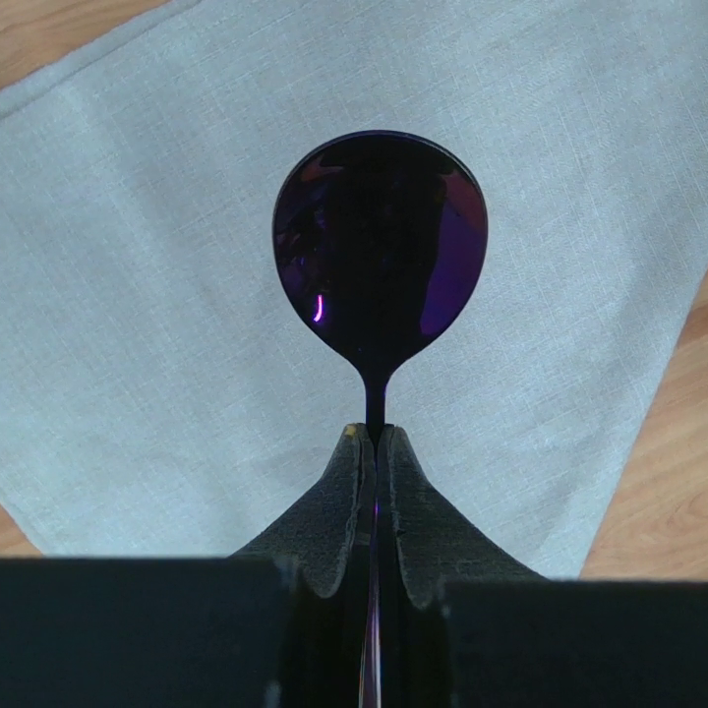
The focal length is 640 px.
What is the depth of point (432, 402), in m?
0.280
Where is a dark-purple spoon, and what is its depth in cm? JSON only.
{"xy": [382, 217], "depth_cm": 11.6}
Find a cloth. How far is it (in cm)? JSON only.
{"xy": [36, 257], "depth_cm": 23.6}
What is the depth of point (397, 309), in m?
0.123
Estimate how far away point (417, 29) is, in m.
0.236
